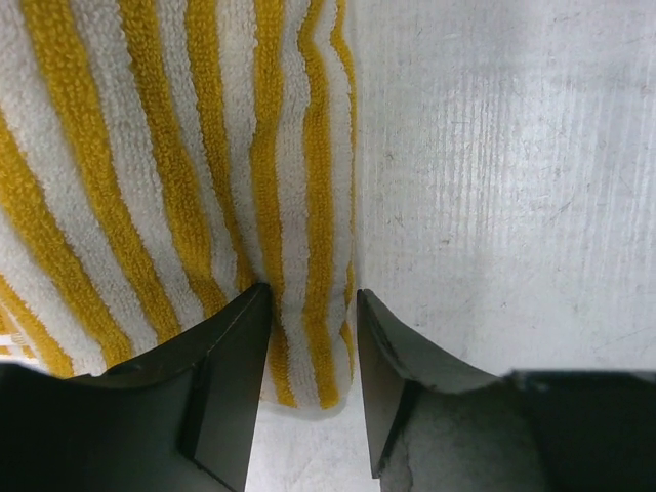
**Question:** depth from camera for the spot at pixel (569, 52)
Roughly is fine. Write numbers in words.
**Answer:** Thirteen centimetres.

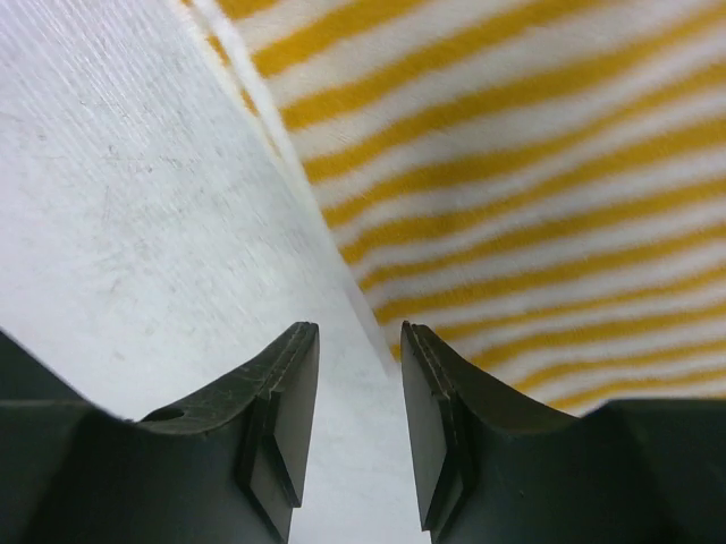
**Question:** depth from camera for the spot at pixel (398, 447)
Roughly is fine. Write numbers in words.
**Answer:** Twenty-four centimetres.

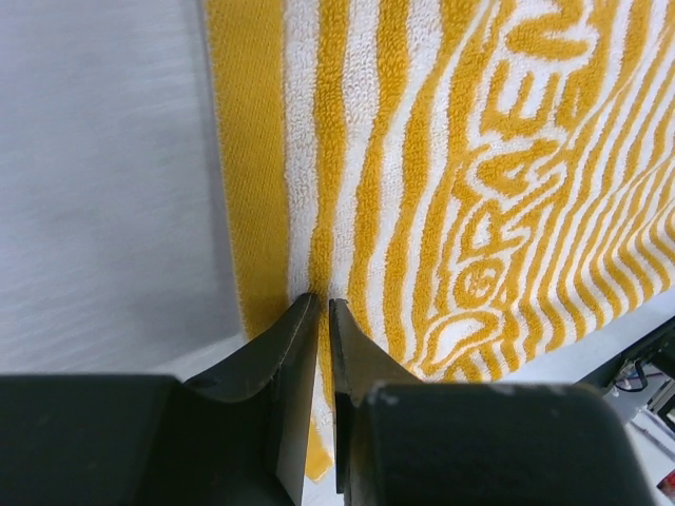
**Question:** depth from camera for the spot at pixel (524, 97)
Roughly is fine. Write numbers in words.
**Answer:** Fifteen centimetres.

